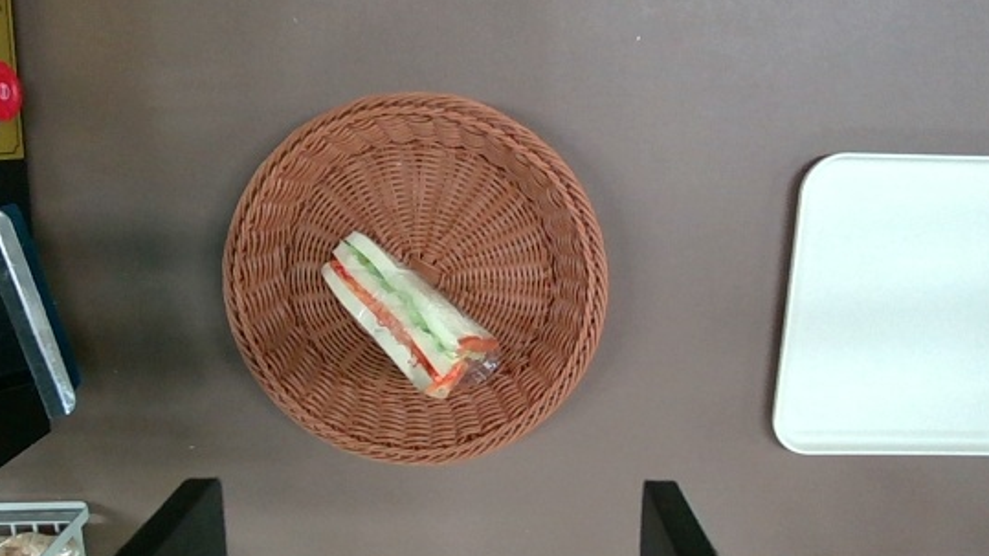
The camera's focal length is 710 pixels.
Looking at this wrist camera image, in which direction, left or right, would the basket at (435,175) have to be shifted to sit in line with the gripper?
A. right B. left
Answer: A
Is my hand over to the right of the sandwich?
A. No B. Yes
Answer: B
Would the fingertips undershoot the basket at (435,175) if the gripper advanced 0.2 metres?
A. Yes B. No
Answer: A
